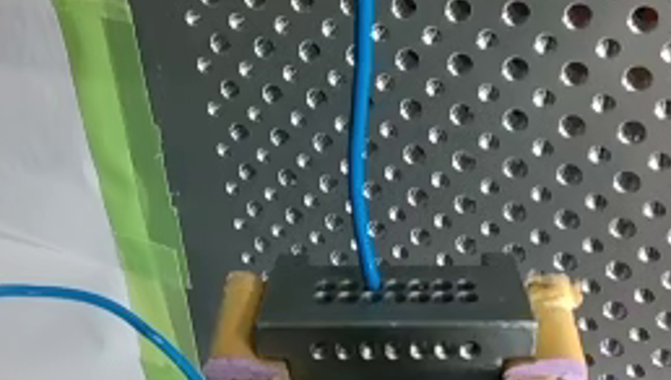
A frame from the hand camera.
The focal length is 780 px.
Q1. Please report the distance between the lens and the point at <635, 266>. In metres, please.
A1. approximately 0.290 m

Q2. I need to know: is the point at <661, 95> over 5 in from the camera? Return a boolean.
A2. true

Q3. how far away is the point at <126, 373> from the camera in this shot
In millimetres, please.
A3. approximately 485 mm

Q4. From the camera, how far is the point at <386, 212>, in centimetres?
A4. approximately 32.8 cm

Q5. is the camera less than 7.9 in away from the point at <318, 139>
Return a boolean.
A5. false

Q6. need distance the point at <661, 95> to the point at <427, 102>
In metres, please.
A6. approximately 0.083 m

